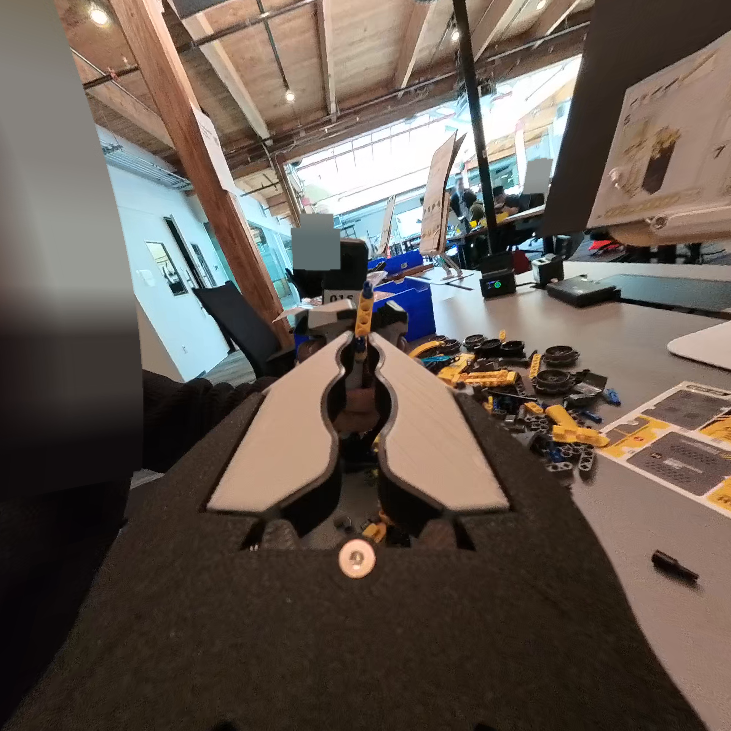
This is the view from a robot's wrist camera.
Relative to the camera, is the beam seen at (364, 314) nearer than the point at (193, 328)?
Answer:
yes
